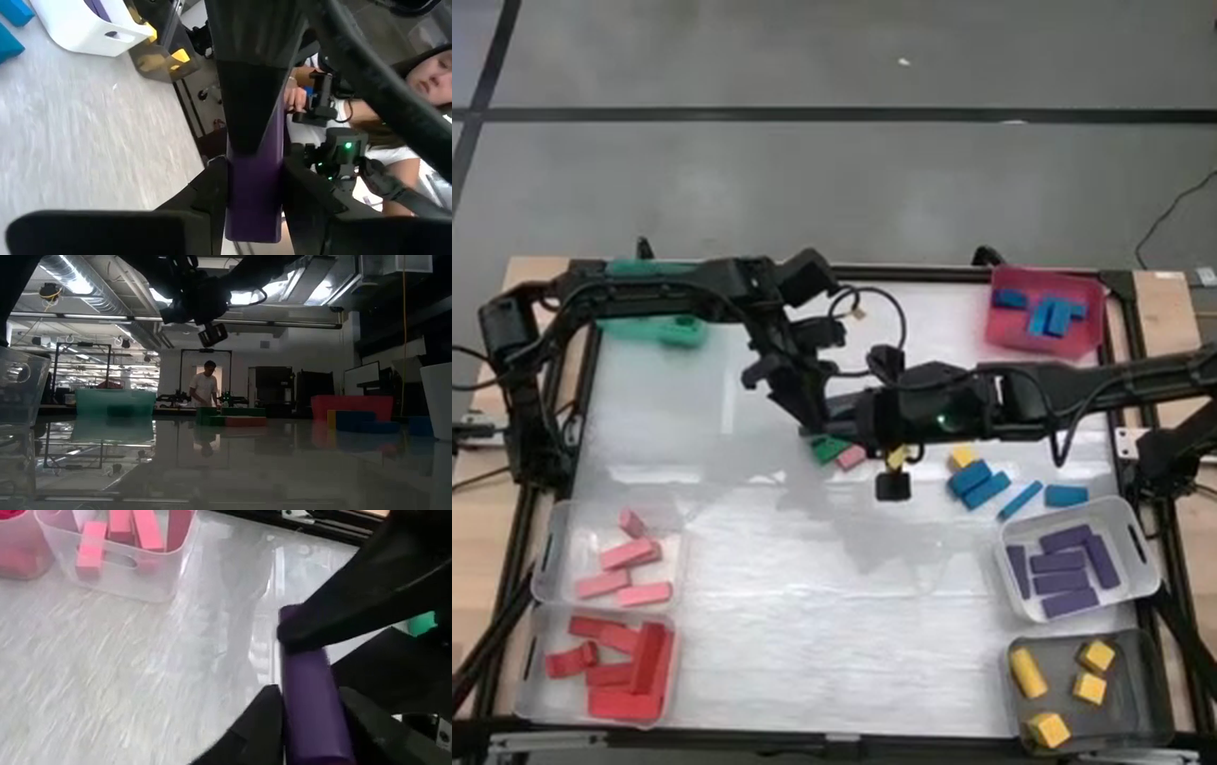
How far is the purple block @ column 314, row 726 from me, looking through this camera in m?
0.080 meters.
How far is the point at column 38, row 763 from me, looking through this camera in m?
0.298 meters.
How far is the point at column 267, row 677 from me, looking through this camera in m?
0.373 meters.
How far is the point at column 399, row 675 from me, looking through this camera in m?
0.126 meters.
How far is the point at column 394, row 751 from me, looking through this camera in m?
0.063 meters.
